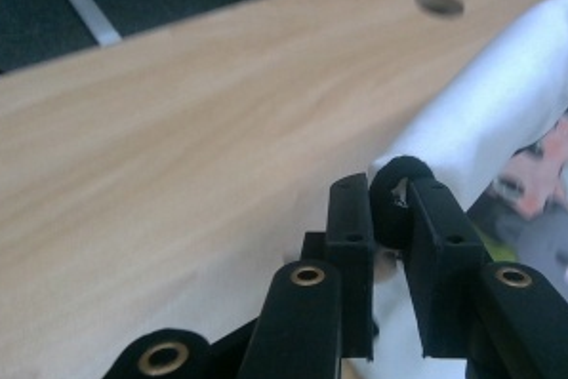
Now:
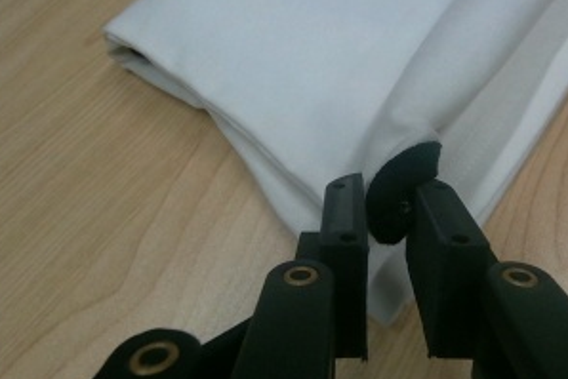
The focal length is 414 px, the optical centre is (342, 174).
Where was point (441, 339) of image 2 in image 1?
on the gripper
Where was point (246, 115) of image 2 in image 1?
out of view
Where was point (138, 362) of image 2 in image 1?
on the gripper
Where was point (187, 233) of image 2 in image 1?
out of view
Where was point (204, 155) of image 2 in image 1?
out of view
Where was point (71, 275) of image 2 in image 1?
out of view
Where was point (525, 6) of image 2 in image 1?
out of view
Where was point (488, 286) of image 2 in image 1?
on the gripper
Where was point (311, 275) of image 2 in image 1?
on the gripper
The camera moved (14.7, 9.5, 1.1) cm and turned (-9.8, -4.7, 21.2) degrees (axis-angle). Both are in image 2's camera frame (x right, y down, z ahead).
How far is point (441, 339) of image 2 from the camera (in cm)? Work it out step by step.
Same point in image 1: it moves with the camera, so can't triangulate
Depth by eye ≈ 7.5 cm
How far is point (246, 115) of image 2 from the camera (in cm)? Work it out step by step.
Same point in image 1: out of view, so can't triangulate
Depth by eye ≈ 14.1 cm
